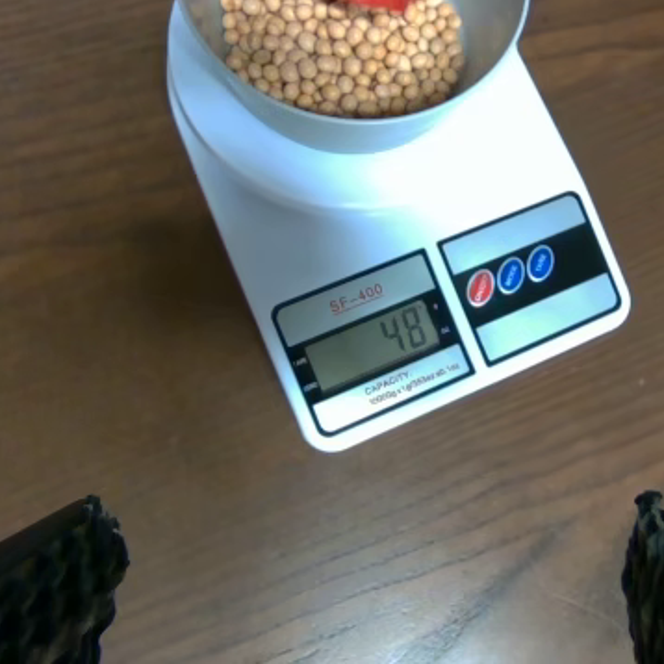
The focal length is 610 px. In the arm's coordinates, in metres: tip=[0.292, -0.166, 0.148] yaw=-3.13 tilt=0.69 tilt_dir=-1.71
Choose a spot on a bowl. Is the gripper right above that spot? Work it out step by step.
Bowl: pixel (351, 141)
Spot straight below the gripper: (329, 499)
Error right in the image ~ 0.001 m
Error up in the image ~ 0.120 m
Image right, in the arm's axes = (cos(yaw), sin(yaw)) = (cos(-3.13), sin(-3.13)) = (-1.000, -0.012)
Image up, in the arm's axes = (-sin(yaw), cos(yaw)) = (0.012, -1.000)
Move = error right * image right + error up * image up = 0.001 * (-1.000, -0.012) + 0.120 * (0.012, -1.000) = (0.000, -0.120) m
Goal = tip + move = (0.292, -0.166) + (0.000, -0.120) = (0.292, -0.286) m
Length of the move = sqrt(0.000**2 + (-0.120)**2) = 0.120 m
Lined up (within 0.02 m)? 0.120 >= 0.02, so no
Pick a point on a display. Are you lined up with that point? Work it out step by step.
Display: pixel (388, 338)
Spot straight below the gripper: (329, 499)
Error right in the image ~ 0.022 m
Error up in the image ~ 0.063 m
Image right, in the arm's axes = (cos(yaw), sin(yaw)) = (cos(-3.13), sin(-3.13)) = (-1.000, -0.012)
Image up, in the arm's axes = (-sin(yaw), cos(yaw)) = (0.012, -1.000)
Move = error right * image right + error up * image up = 0.022 * (-1.000, -0.012) + 0.063 * (0.012, -1.000) = (-0.021, -0.063) m
Goal = tip + move = (0.292, -0.166) + (-0.021, -0.063) = (0.271, -0.229) m
Length of the move = sqrt((-0.021)**2 + (-0.063)**2) = 0.066 m
Lined up (within 0.02 m)? 0.066 >= 0.02, so no
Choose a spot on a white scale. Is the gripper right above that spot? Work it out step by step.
White scale: pixel (425, 264)
Spot straight below the gripper: (329, 499)
Error right in the image ~ 0.036 m
Error up in the image ~ 0.094 m
Image right, in the arm's axes = (cos(yaw), sin(yaw)) = (cos(-3.13), sin(-3.13)) = (-1.000, -0.012)
Image up, in the arm's axes = (-sin(yaw), cos(yaw)) = (0.012, -1.000)
Move = error right * image right + error up * image up = 0.036 * (-1.000, -0.012) + 0.094 * (0.012, -1.000) = (-0.035, -0.094) m
Goal = tip + move = (0.292, -0.166) + (-0.035, -0.094) = (0.257, -0.260) m
Length of the move = sqrt((-0.035)**2 + (-0.094)**2) = 0.100 m
Lined up (within 0.02 m)? 0.100 >= 0.02, so no
